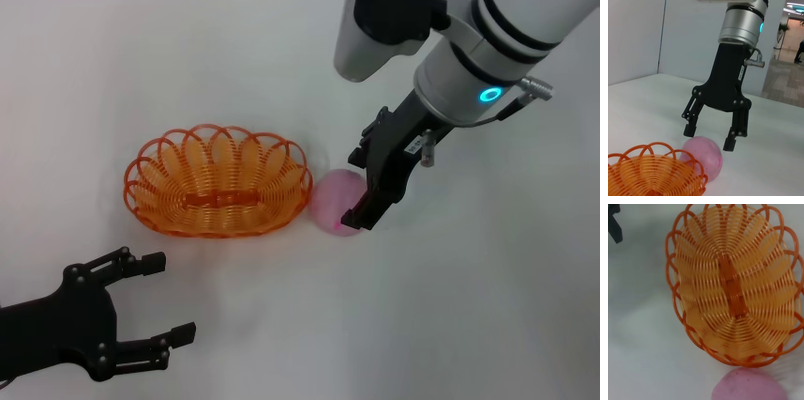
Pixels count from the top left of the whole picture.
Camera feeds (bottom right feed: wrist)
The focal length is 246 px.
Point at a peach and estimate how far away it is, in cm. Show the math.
Position in the image: (749, 385)
Edge pixels: (717, 383), (779, 383)
Span in pixels = 779 - 717 = 62 px
Actual span ≈ 4.7 cm
Distance from the camera = focal length · actual span / span in pixels = 246 · 4.7 / 62 = 18.6 cm
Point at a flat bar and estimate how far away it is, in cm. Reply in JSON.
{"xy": [732, 285], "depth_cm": 25.9}
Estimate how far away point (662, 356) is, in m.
0.247
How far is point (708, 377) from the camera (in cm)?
23.6
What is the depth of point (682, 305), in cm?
22.9
